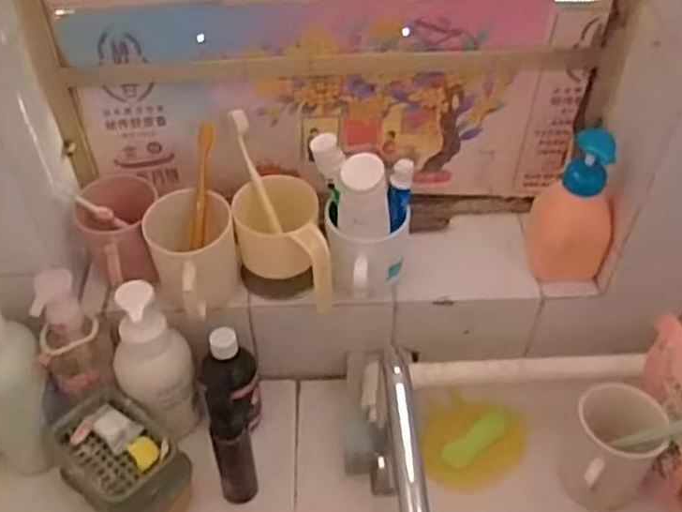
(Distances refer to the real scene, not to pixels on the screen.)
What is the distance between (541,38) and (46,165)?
494 millimetres

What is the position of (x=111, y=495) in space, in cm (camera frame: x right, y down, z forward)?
(-20.6, 21.5, 62.2)

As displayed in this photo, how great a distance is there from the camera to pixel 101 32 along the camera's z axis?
2.025 ft

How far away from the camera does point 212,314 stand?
696 mm

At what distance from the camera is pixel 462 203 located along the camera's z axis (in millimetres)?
784

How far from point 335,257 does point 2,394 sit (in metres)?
0.337

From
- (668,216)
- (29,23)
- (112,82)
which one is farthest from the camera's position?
(668,216)

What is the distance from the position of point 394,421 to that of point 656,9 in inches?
16.88

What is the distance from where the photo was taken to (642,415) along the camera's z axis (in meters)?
0.650

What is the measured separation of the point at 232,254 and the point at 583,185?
0.334 m

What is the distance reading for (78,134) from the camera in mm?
688

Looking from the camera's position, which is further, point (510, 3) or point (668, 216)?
point (668, 216)

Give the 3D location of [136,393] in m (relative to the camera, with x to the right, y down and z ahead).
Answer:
(-0.203, 0.136, 0.686)

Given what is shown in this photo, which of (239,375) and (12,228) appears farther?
(239,375)

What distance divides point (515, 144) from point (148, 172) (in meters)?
0.382

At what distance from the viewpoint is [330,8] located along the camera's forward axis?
626 mm

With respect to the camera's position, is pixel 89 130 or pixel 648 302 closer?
pixel 89 130

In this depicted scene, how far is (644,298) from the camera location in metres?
0.801

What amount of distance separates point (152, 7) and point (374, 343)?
1.363ft

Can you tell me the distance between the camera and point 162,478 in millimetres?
637

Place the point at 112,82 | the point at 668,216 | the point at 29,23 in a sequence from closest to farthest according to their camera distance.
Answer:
the point at 29,23 < the point at 112,82 < the point at 668,216

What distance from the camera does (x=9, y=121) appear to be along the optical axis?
576mm

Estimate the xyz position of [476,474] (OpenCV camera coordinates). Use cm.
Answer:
(13.5, 21.7, 71.2)
